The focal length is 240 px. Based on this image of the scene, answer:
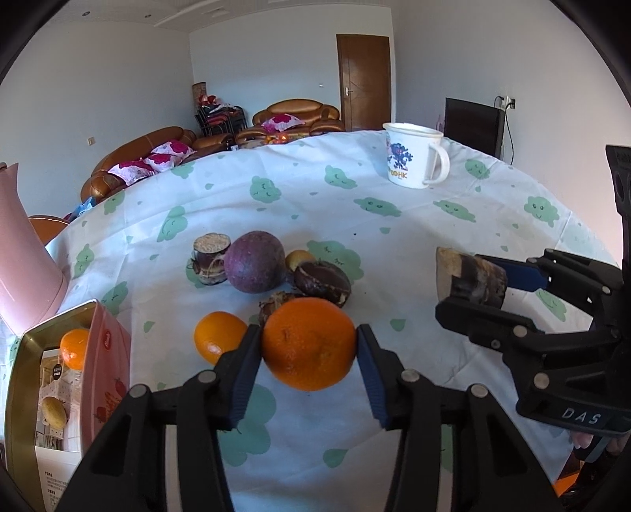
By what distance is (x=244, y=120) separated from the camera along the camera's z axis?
3425 millimetres

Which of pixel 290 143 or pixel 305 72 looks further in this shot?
pixel 305 72

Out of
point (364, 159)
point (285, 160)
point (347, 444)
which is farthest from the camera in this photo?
point (364, 159)

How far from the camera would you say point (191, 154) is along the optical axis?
2.45m

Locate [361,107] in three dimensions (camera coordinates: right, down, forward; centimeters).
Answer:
(90.1, -275.9, 335.7)

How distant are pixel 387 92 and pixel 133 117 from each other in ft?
12.84

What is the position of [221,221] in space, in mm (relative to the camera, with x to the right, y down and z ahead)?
(-113, -61, 291)

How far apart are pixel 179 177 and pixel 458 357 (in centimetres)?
41.5

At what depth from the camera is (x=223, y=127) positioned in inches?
124.88

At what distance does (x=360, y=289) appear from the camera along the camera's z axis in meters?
0.19

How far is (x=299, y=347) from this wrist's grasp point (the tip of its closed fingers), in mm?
32

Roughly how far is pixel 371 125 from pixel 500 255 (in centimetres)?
426.1

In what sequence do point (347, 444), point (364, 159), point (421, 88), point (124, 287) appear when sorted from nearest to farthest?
point (347, 444) < point (124, 287) < point (364, 159) < point (421, 88)

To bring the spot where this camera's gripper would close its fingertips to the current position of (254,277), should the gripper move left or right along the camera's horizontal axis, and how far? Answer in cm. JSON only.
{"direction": "left", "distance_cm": 3.9}

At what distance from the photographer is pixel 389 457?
9.5 centimetres

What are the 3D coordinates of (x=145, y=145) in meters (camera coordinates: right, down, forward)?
(-1.962, -1.484, 2.118)

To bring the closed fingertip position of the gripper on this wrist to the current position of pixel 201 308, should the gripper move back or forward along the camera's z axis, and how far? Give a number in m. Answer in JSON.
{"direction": "forward", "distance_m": 0.056}

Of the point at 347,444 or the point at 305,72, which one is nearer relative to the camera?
the point at 347,444

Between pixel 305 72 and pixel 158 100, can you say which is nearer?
pixel 158 100

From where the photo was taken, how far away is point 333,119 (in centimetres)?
310.0

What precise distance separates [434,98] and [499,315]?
3274 mm

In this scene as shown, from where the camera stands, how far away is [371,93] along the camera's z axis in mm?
3184

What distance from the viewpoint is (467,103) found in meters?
1.09

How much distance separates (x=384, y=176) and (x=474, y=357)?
339 millimetres

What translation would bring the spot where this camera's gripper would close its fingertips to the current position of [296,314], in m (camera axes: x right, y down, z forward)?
(-0.005, -0.014, -0.023)

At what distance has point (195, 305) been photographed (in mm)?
189

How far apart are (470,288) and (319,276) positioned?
95mm
